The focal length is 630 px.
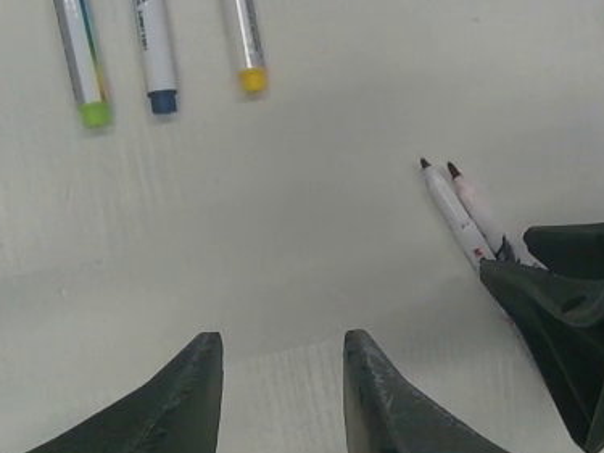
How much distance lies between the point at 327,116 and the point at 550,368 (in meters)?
0.13

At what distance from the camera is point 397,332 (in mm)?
262

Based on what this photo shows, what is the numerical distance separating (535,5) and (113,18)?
17.6cm

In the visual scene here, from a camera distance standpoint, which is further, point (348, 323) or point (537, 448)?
point (537, 448)

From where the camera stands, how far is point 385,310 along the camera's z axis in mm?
260

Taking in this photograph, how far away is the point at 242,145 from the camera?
239 mm

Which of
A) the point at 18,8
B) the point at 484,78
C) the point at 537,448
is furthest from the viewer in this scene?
the point at 537,448

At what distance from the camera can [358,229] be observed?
25.4cm

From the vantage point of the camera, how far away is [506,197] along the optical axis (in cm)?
27.2

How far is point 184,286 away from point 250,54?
3.50 inches

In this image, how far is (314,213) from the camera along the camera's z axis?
24.8 cm

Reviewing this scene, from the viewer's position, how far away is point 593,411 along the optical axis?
204 mm

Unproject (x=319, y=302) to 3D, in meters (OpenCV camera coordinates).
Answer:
(0.007, 0.030, 0.252)

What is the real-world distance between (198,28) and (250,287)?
3.88 inches

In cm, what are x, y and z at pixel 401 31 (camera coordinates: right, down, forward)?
(4.1, -7.9, 25.4)

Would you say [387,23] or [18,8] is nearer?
[18,8]

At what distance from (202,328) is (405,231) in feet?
0.30

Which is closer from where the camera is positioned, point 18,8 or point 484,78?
point 18,8

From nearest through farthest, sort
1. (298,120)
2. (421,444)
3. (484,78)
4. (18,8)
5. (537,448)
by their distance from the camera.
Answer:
(421,444) → (18,8) → (298,120) → (484,78) → (537,448)

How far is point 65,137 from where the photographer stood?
0.22 m

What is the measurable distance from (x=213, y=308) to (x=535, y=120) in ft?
0.53

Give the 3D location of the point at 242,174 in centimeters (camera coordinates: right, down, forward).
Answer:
(-2.3, -2.0, 24.0)

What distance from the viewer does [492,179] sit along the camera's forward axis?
270mm
